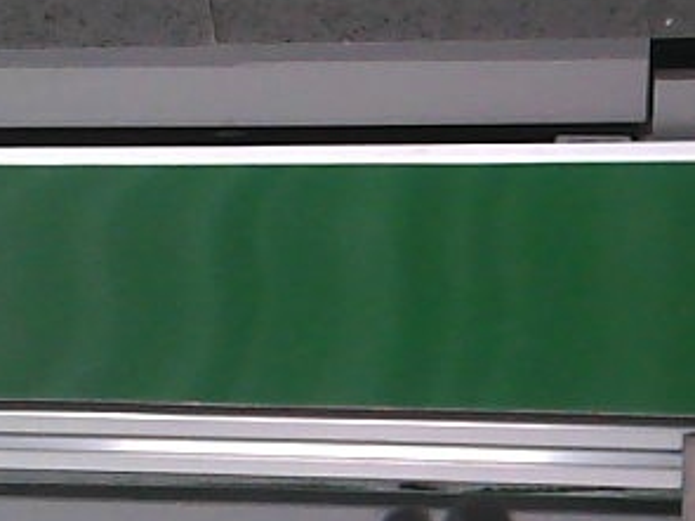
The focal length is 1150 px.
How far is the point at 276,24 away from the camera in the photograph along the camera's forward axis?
0.593 m

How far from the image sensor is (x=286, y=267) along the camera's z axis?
37.5 centimetres

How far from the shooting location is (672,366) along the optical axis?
302 millimetres

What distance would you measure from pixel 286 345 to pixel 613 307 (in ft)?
0.315

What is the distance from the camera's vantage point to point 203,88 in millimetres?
637

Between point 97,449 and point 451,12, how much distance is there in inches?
12.77

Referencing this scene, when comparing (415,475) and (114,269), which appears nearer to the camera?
(415,475)

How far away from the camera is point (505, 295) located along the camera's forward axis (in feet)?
1.131

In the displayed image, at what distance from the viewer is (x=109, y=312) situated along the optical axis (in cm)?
36.4

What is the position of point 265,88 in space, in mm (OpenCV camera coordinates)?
(-44, -93, 631)

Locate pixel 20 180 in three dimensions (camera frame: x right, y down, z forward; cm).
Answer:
(-12.4, -3.0, 45.5)

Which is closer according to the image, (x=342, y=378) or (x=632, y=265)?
(x=342, y=378)

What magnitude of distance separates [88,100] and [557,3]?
26.5 cm

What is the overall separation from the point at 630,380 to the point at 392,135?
0.350m

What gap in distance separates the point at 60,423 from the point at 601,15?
348mm

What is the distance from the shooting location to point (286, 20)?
1.936 ft

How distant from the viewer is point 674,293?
0.333m

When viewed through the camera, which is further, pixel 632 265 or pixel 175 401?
pixel 632 265

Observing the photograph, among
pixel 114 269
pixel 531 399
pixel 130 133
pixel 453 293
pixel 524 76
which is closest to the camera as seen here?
pixel 531 399

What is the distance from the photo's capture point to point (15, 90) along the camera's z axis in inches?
25.95

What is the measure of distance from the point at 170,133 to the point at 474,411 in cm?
39.6

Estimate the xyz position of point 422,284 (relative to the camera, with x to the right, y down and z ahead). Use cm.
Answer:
(2.3, 0.7, 35.6)

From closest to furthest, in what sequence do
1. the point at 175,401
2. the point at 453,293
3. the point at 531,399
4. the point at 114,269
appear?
the point at 531,399 → the point at 175,401 → the point at 453,293 → the point at 114,269
